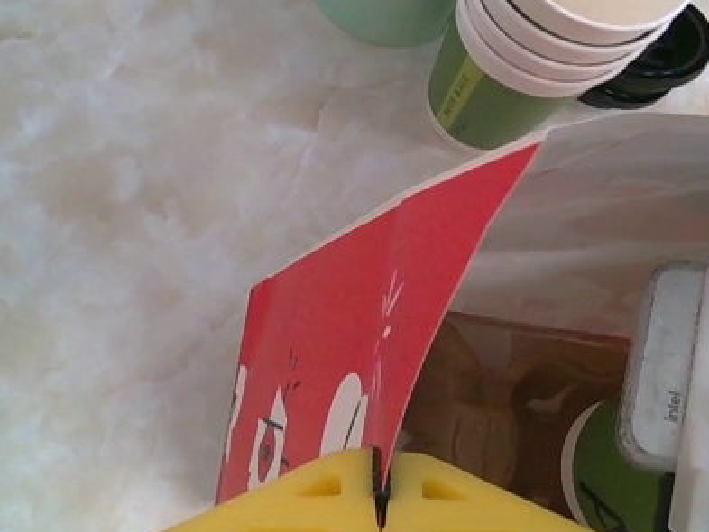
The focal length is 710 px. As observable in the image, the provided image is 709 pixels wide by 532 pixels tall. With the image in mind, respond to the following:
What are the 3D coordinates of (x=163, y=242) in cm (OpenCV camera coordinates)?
(-9.9, -1.2, 37.1)

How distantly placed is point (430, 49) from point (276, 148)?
4.54 inches

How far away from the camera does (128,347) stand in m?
0.36

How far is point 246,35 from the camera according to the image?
408mm

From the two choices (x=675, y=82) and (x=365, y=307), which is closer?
(x=365, y=307)

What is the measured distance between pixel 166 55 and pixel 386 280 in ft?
1.07

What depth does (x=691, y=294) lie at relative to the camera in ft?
0.43

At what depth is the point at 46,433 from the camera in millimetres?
341

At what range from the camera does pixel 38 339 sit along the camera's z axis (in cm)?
35.0

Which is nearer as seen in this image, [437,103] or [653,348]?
[653,348]

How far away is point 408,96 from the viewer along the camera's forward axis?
415 millimetres

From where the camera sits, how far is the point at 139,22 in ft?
1.31

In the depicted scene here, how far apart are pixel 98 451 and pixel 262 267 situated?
11.8 centimetres

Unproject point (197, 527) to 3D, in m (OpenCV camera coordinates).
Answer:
(-0.016, 0.026, 0.073)

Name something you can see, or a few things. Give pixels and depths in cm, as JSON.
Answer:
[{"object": "loose black lid", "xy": [664, 62], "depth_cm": 39.9}, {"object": "cup", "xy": [605, 486], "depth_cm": 25.6}]

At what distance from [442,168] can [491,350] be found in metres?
0.13

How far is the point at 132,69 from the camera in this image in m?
0.39

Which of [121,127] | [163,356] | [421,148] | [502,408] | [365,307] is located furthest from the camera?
[421,148]
